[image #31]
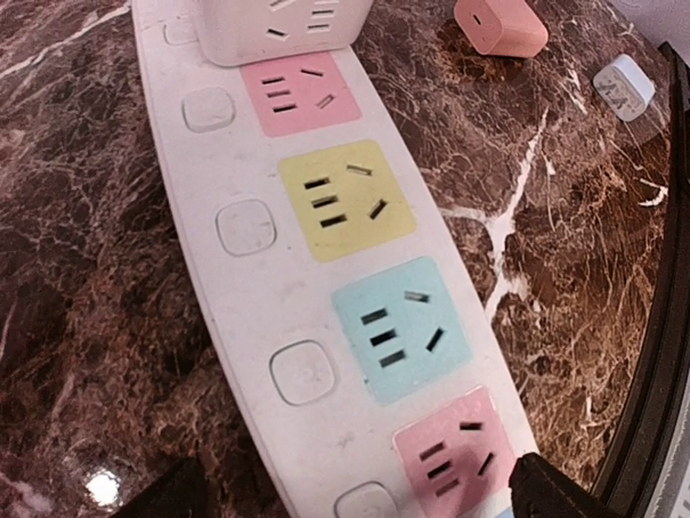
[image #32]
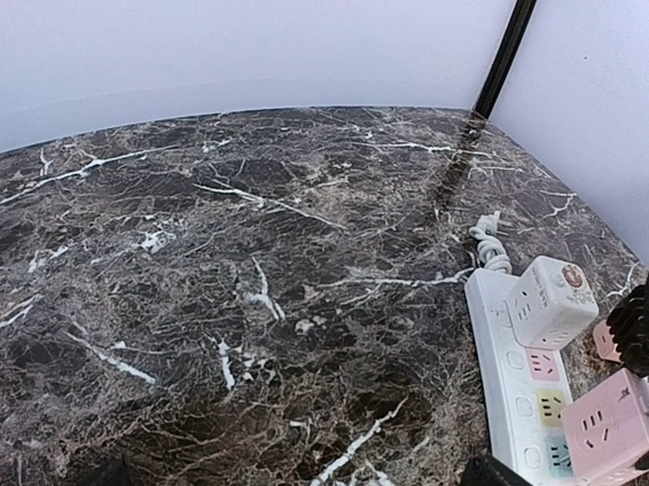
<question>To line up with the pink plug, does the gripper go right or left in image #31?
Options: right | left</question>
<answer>right</answer>
